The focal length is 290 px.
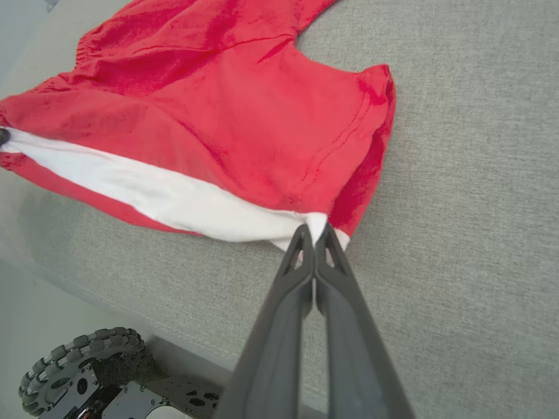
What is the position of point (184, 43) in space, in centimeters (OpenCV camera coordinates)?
(-8.2, -14.5, 25.4)

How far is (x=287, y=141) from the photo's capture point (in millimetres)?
191

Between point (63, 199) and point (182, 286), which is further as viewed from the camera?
point (63, 199)

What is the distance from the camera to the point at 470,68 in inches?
7.00

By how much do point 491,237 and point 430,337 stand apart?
0.066 m

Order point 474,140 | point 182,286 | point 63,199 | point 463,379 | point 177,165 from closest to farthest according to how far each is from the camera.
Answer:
point 463,379 → point 474,140 → point 177,165 → point 182,286 → point 63,199

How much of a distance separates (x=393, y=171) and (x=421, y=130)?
34mm

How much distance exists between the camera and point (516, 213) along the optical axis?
0.148 metres

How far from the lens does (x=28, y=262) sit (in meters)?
0.314

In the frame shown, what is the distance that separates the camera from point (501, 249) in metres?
0.147

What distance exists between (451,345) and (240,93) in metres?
0.217

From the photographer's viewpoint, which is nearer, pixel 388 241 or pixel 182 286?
pixel 388 241

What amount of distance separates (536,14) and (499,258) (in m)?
0.172

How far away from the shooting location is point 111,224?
0.269 m

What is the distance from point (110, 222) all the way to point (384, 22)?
28.7 centimetres

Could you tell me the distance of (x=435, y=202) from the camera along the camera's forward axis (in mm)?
165

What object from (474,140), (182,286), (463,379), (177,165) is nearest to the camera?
(463,379)

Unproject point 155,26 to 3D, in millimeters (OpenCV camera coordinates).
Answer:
(-119, -176, 280)

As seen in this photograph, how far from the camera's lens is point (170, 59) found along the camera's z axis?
258 millimetres

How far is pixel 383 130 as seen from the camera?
0.578 feet

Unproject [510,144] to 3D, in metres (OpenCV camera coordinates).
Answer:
(0.137, -0.039, 0.157)

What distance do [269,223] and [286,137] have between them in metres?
0.066

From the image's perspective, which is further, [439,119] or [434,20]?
[434,20]
